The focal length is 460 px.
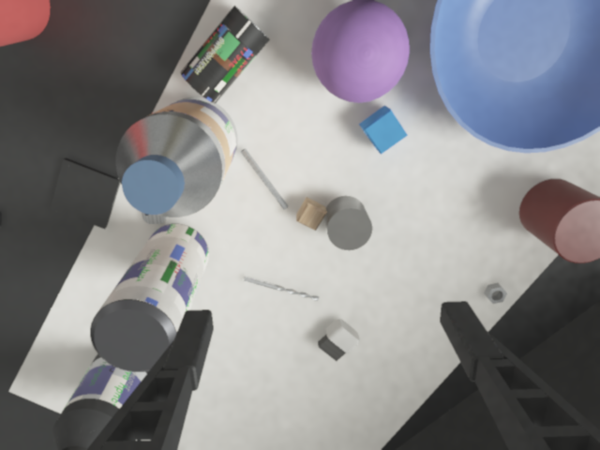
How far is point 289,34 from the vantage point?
1.133ft

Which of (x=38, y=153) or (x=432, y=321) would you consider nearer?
(x=38, y=153)

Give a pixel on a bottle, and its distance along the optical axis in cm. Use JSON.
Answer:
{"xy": [176, 157], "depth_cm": 25.7}

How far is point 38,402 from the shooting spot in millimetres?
463

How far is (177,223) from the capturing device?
1.291 ft

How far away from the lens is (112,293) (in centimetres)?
29.2

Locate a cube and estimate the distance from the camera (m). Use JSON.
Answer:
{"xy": [310, 214], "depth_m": 0.378}

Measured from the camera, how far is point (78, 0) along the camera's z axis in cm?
33.4

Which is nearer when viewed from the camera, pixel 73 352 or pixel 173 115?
pixel 173 115

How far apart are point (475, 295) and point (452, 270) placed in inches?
1.45

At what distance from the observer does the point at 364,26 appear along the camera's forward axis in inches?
11.28

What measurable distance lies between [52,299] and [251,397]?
8.32 inches

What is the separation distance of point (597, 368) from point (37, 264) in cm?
67.5

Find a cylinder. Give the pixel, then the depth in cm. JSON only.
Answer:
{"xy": [348, 223], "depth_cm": 36.7}

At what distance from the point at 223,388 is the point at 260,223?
0.595 feet

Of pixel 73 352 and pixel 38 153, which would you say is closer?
pixel 38 153

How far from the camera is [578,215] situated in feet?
1.12

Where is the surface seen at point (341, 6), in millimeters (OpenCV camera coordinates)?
(27, -142, 301)

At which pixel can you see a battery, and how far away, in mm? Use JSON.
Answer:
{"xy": [224, 55], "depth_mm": 319}

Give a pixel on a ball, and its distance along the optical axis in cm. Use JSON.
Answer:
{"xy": [360, 51], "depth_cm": 28.8}

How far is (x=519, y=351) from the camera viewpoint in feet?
1.50

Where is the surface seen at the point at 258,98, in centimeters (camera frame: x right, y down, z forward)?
(-3.3, -9.8, 36.2)

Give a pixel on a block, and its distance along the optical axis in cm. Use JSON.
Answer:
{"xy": [383, 129], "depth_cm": 34.8}
